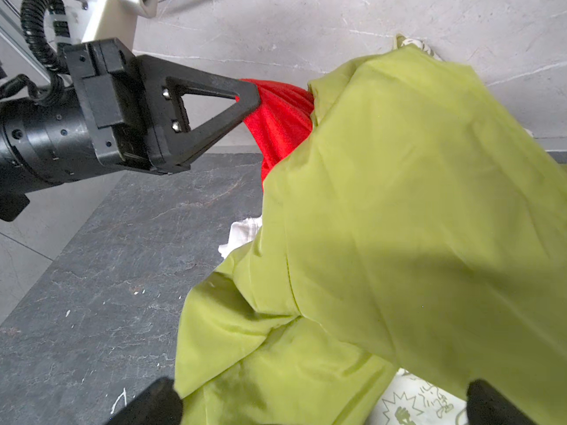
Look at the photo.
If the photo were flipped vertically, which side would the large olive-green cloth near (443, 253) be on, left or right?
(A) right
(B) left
(A)
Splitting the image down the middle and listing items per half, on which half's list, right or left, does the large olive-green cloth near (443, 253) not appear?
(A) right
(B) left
(B)
